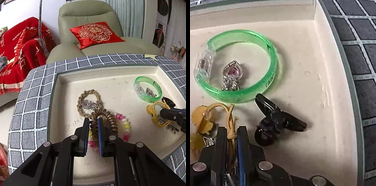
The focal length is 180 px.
<question>Distance from camera to the spot at (357, 53) minus distance to the silver pendant at (232, 73): what is it?
A. 16 mm B. 26 mm</question>
<answer>B</answer>
<question>Distance from camera to the spot at (309, 32) minus distance to the black hair clip at (274, 120): what is it?
A. 63 mm B. 35 mm</question>
<answer>A</answer>
<question>Distance from camera to the spot at (320, 73) minus distance to the spot at (292, 151): what is it?
A. 56 mm B. 32 mm</question>
<answer>B</answer>
<question>i need the depth for the spot at (290, 76)
A. 442 mm B. 262 mm C. 156 mm D. 745 mm</question>
<answer>C</answer>
<question>Does the spot at (269, 59) fall at a range of less than 230 mm from the camera?
A. Yes B. No</question>
<answer>A</answer>
<question>Estimate the distance from the camera to the cream tray at (328, 76).
A. 47 mm B. 104 mm C. 156 mm D. 70 mm</question>
<answer>C</answer>
